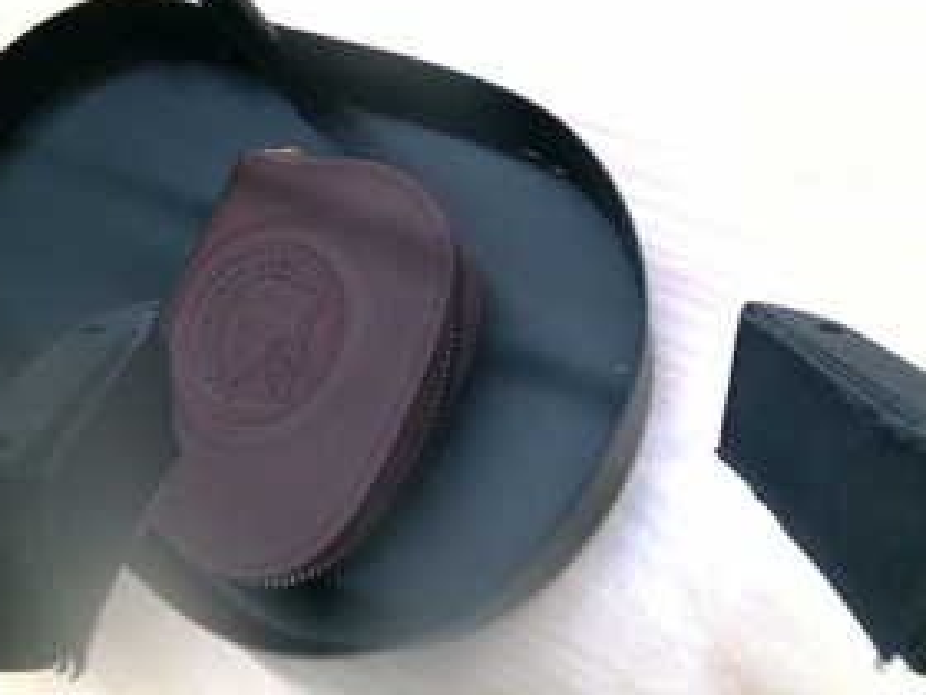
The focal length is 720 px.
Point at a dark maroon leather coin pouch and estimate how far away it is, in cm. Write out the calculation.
Location: (312, 349)
Endpoints: (203, 563), (398, 173)
Size in pixels = √((398 − 203)² + (563 − 173)²) = 436 px
Real size ≈ 10.4 cm
Distance = focal length × real size / size in pixels = 720 × 10.4 / 436 = 17.2 cm
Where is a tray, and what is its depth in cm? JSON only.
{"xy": [14, 100], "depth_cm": 30.9}
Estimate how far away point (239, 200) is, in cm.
19.9
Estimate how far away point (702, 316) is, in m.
0.172
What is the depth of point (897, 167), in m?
0.168
